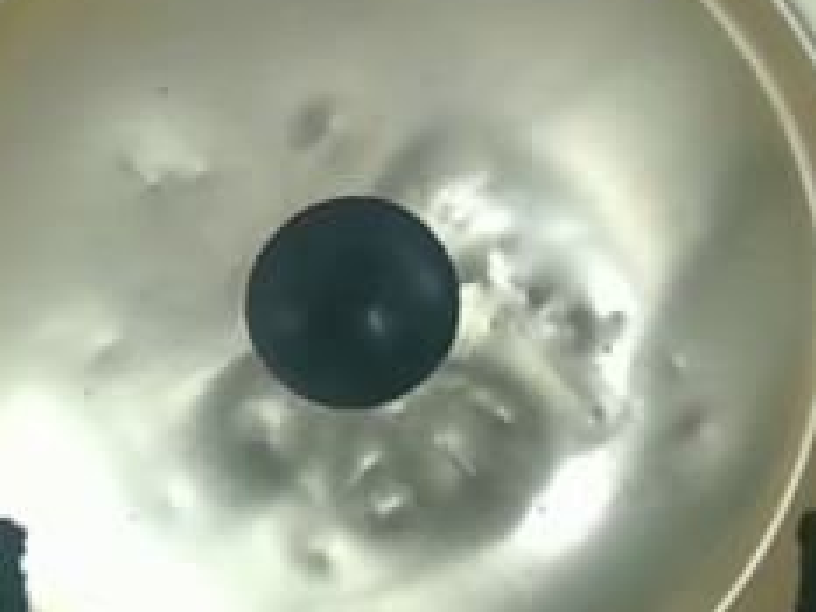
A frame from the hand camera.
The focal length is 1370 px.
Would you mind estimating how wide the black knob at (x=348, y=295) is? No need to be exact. 27 mm
